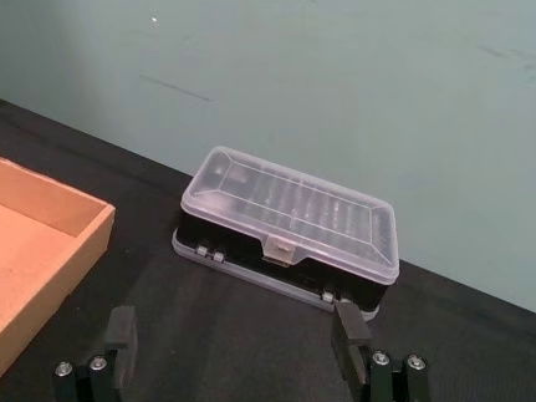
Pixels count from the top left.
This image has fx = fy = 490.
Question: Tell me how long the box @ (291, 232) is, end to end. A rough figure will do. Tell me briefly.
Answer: At full length, the box @ (291, 232) measures close to 153 mm.

